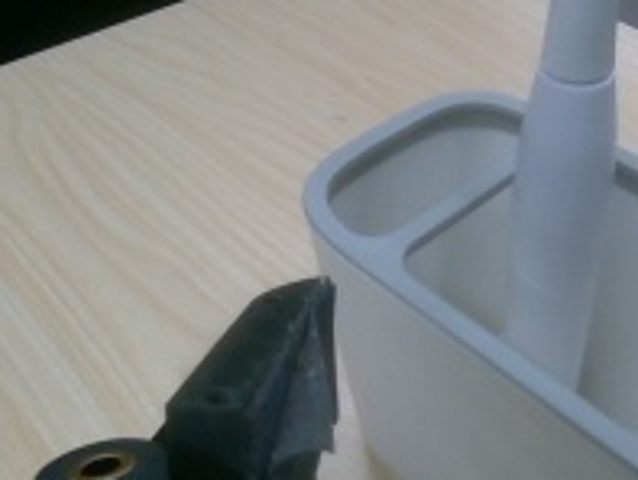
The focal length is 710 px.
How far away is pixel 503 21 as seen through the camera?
1.529 feet

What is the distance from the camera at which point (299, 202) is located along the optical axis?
0.352m

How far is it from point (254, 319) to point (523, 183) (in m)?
0.095

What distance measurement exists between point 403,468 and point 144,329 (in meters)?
0.130

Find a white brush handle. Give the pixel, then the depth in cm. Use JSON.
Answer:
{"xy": [565, 196], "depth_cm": 15.5}

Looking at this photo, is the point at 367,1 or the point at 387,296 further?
the point at 367,1

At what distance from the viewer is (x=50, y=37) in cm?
69.8

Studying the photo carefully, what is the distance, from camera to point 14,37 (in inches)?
26.81

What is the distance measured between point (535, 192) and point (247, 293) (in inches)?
6.99

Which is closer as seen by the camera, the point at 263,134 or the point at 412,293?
the point at 412,293

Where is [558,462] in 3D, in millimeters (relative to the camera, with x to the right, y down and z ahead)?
(50, 47, 140)

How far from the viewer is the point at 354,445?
25.4cm

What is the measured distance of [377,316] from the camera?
0.172 m

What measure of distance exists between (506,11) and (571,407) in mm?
404

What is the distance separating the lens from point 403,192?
8.14 inches

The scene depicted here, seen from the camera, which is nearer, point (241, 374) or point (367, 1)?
point (241, 374)

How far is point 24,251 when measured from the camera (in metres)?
0.351

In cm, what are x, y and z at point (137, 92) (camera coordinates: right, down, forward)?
(-10.1, -8.4, 44.0)

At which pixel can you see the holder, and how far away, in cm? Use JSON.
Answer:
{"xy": [558, 439], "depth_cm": 13.4}
